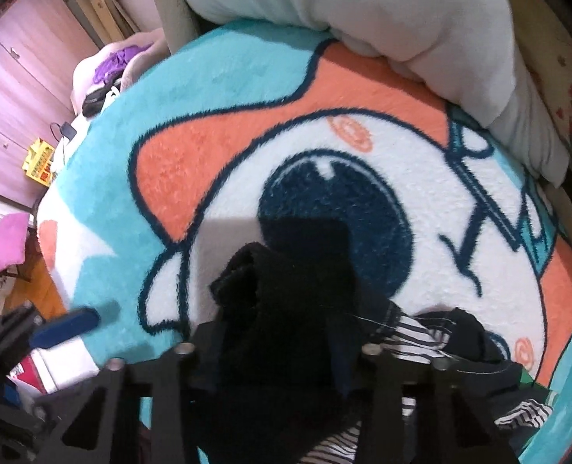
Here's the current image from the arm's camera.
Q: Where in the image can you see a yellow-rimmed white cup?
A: I don't see any yellow-rimmed white cup in this image.
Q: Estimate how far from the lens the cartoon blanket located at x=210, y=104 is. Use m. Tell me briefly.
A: It's 0.162 metres away.
